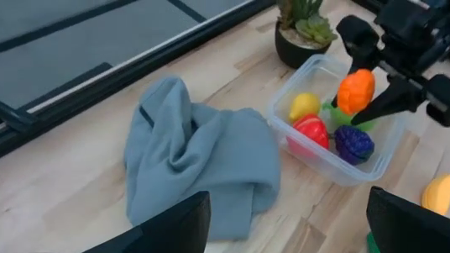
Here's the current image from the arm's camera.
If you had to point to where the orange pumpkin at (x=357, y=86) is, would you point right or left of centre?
right
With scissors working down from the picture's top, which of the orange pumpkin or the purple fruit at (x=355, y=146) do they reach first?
the orange pumpkin
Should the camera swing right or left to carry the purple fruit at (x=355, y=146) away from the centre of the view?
left
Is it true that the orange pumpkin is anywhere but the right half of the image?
no
